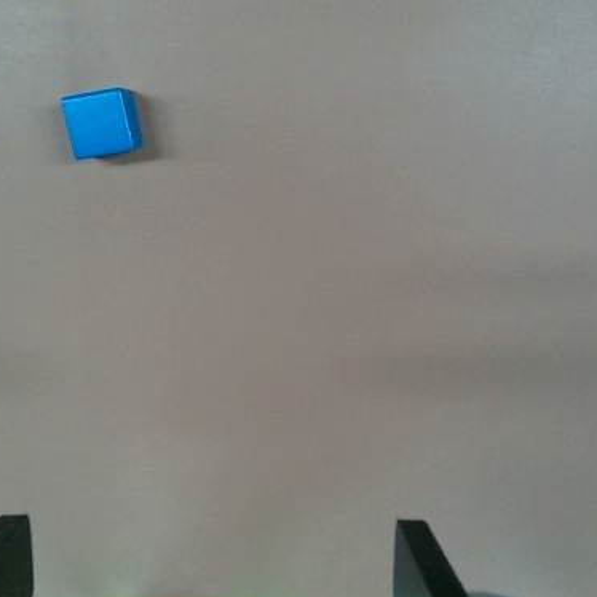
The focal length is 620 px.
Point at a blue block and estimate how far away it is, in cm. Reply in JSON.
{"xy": [102, 122], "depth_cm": 49.3}
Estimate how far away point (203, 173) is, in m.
0.553
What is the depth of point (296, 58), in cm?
52.5
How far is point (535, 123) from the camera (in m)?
0.544
